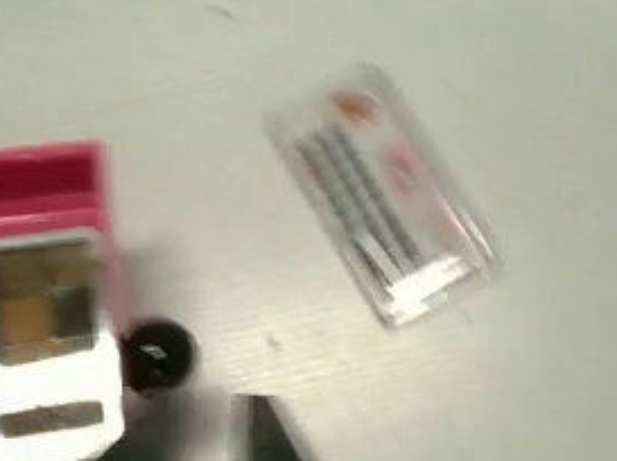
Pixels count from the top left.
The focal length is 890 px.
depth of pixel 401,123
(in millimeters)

Approximately 448 mm.

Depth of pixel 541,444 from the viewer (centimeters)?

Approximately 40.0 cm.

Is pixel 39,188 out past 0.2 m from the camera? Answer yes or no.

Yes.

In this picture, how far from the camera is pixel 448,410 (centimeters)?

Approximately 40.4 cm.

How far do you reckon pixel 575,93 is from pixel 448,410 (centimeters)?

Approximately 17.1 cm.

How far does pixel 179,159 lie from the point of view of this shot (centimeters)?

Approximately 44.1 cm.

